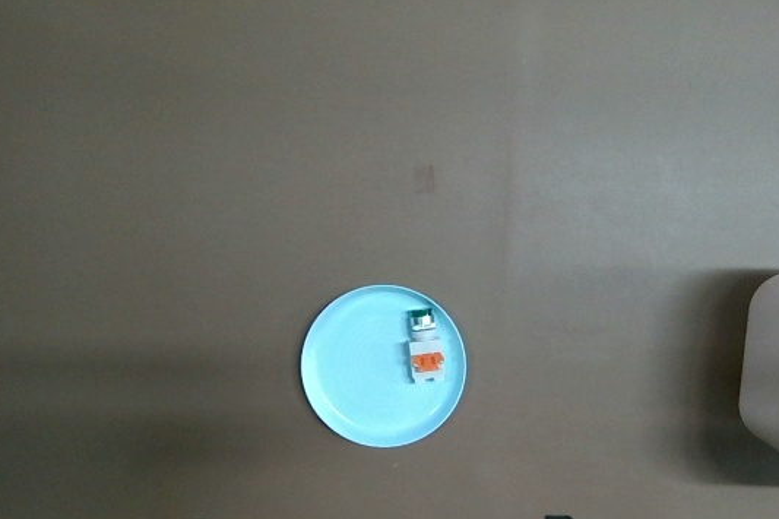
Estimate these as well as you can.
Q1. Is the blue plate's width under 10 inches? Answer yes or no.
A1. yes

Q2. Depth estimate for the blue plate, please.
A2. Its depth is about 25.5 inches.

